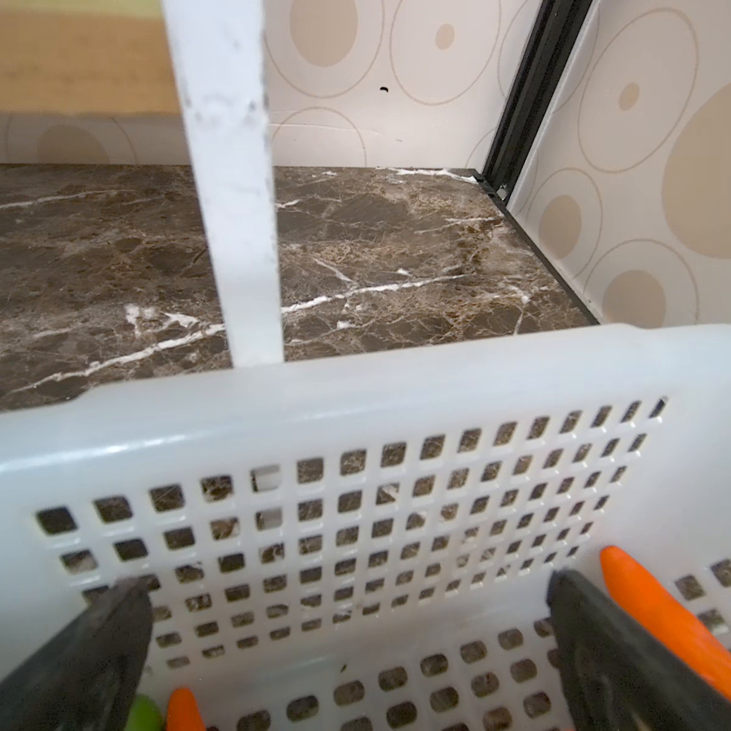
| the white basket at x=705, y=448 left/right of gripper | right |
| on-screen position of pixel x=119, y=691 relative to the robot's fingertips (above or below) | below |
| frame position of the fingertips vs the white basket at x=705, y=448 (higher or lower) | lower |
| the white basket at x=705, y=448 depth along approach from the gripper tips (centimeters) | 4.1 |
